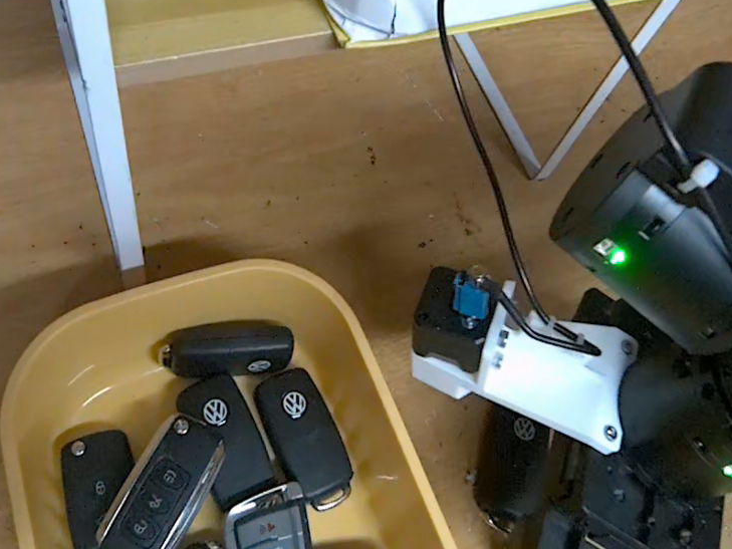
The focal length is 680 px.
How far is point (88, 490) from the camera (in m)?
0.322
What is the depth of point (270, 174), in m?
0.441
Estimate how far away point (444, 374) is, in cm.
28.6
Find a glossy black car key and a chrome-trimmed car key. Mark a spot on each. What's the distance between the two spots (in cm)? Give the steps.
Glossy black car key: pixel (208, 399), depth ≈ 34.8 cm
Chrome-trimmed car key: pixel (155, 508), depth ≈ 30.9 cm
Offset in the image plane ≈ 4.4 cm
Depth offset = 34.8 − 30.9 = 3.9 cm
Straight-line distance = √(offset in the image plane² + depth offset²) = √(4.4² + 3.9²) = 5.9 cm
